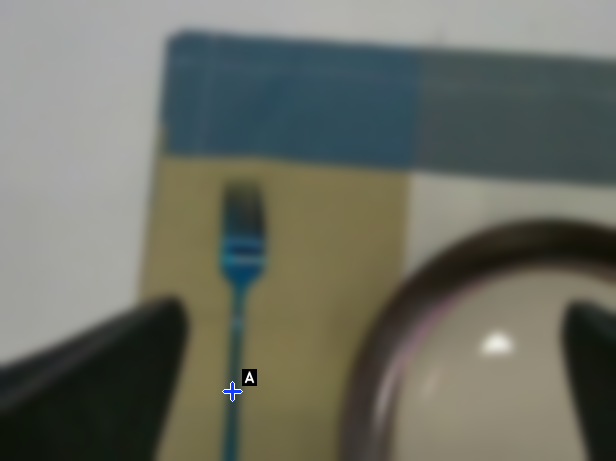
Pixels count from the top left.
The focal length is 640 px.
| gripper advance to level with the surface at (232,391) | 6.9 centimetres |
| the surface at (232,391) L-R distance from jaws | left by 8.2 centimetres |
